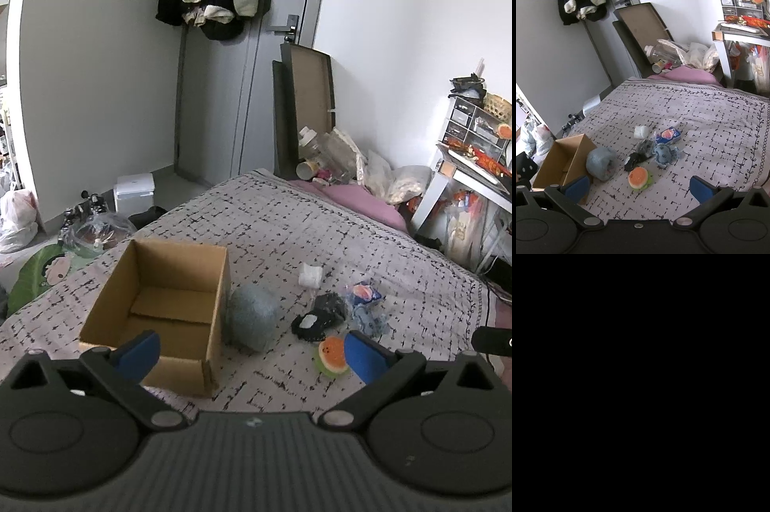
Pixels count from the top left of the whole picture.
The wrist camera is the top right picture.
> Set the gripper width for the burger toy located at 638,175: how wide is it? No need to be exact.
54 mm.
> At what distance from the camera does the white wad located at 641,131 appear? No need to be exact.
485 mm.
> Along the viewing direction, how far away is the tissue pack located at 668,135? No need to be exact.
439 mm.
